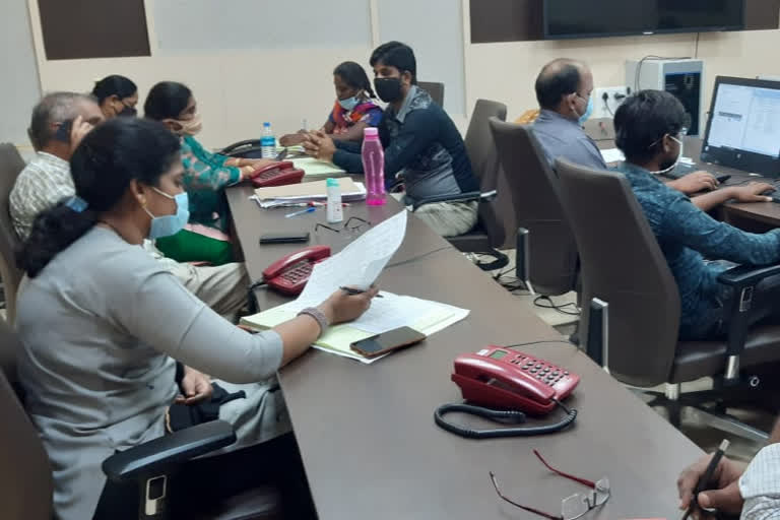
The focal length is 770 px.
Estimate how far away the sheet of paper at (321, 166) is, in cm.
365.3
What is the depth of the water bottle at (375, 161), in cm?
288.5
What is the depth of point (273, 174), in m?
3.30
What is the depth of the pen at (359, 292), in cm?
169.5
